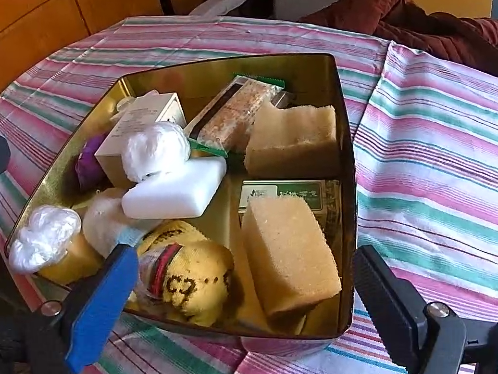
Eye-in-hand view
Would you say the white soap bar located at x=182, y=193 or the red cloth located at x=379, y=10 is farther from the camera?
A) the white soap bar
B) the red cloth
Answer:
B
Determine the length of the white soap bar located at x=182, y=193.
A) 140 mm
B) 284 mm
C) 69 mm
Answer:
C
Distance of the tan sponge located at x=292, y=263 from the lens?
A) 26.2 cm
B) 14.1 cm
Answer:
B
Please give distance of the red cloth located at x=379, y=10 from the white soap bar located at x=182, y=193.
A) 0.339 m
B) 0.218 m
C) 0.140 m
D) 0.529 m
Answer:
D
